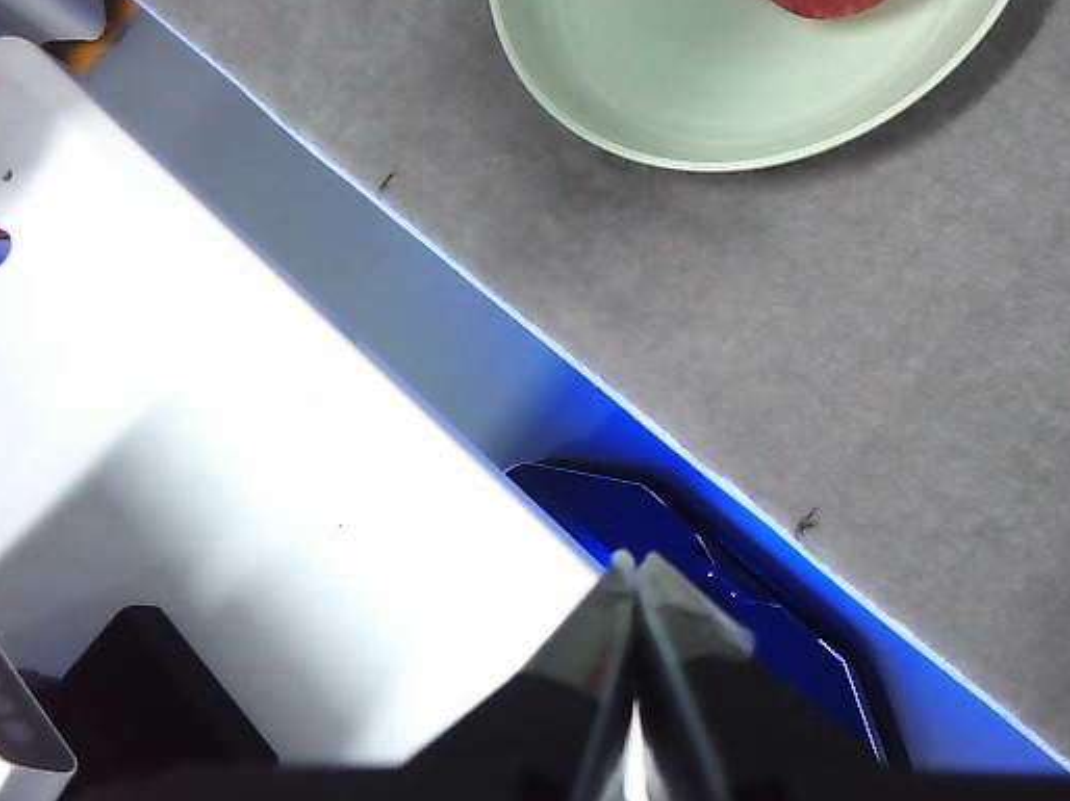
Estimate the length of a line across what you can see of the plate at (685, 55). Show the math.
True span ≈ 17.3 cm
Opposite edges: (500, 40), (981, 40)
Apparent span = 981 - 500 = 481 px
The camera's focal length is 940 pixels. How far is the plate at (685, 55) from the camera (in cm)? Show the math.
Distance = focal length · true span / apparent span = 940 · 17.3 / 481 = 33.8 cm
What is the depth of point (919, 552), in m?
0.300
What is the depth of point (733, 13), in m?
0.359
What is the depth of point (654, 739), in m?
0.108
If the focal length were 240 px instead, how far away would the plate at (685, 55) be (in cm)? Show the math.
Distance = focal length · true span / apparent span = 240 · 17.3 / 481 = 8.6 cm
